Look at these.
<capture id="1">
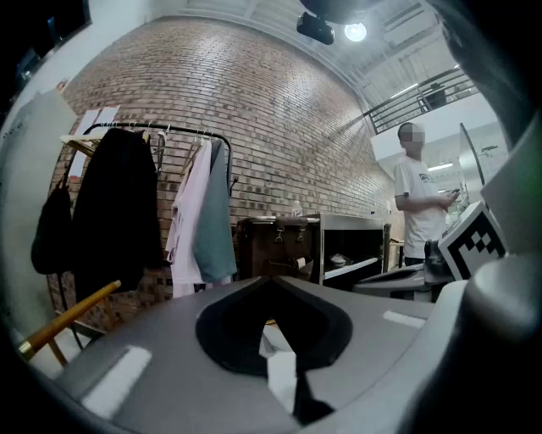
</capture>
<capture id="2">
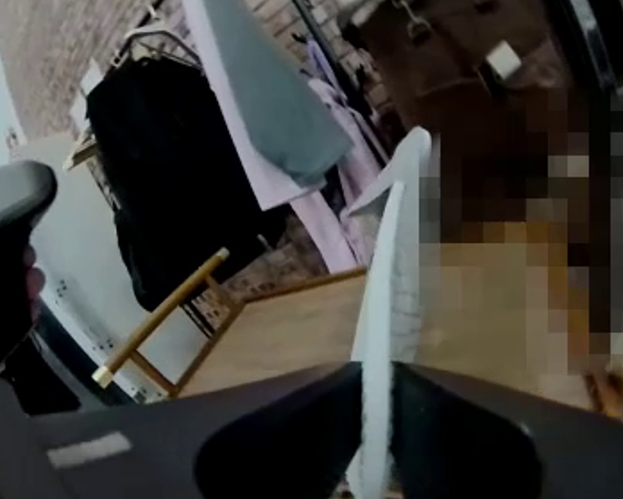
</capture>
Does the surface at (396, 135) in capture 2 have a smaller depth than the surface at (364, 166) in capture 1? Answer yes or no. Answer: Yes
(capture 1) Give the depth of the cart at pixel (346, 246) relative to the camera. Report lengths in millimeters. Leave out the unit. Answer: 1167
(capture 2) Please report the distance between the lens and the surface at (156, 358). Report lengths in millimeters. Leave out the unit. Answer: 1397
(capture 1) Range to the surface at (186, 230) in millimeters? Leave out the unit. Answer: 334
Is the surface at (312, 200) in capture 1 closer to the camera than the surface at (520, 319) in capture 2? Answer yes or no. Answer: No
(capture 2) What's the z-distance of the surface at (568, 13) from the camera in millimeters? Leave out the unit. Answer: 164
